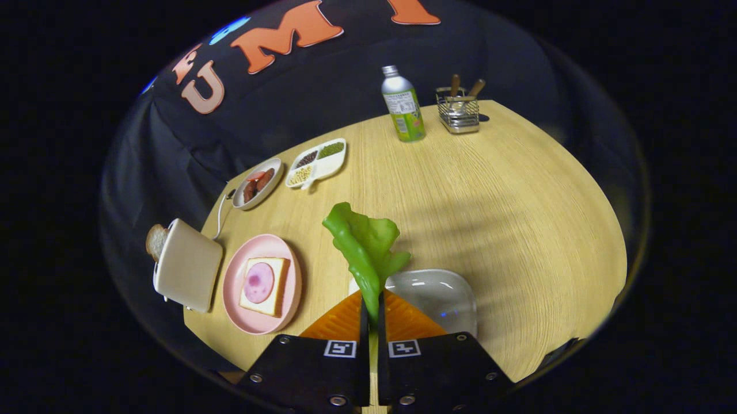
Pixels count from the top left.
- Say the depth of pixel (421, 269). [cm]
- 21.0cm
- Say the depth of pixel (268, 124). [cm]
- 61.2cm
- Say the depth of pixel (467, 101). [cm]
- 26.2cm
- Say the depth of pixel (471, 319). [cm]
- 14.6cm
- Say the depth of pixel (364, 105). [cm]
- 53.8cm
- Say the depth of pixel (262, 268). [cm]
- 25.3cm
